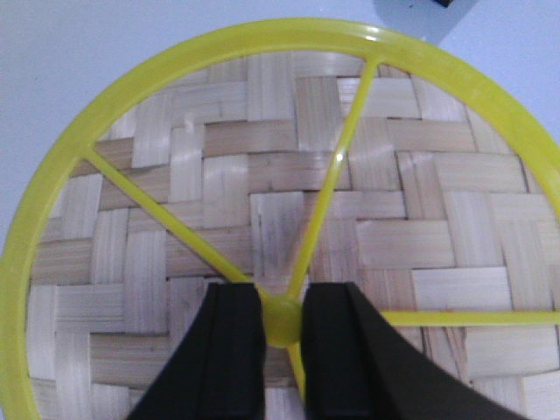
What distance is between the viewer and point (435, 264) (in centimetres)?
14.0

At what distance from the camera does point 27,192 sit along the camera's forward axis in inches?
5.93

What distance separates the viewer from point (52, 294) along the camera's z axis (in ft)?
0.47

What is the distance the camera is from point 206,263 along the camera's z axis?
5.50 inches

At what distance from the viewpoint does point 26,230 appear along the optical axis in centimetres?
15.0

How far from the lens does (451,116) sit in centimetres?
15.8

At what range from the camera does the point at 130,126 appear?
0.16 m

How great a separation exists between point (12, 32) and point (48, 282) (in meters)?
0.31

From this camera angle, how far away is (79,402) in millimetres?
136

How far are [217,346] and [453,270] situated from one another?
0.09m

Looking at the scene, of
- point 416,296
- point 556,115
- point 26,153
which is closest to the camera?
point 416,296

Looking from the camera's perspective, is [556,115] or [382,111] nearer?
[382,111]

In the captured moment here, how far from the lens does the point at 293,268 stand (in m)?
0.14

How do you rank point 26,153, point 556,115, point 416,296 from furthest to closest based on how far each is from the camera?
point 26,153 > point 556,115 > point 416,296

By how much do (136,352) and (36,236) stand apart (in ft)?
0.18

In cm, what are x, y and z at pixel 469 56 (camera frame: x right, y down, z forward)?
(15.3, -11.4, 34.6)

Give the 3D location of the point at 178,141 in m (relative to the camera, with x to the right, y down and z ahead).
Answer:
(-0.035, -0.021, 0.155)

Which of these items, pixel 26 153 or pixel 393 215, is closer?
pixel 393 215

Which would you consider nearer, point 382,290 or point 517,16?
point 382,290

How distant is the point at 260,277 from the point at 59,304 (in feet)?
0.22

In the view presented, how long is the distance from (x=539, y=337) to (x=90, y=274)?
0.473 ft

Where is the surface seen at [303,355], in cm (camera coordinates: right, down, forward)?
(0.6, 3.6, 9.9)

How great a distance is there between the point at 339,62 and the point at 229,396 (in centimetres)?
12.5
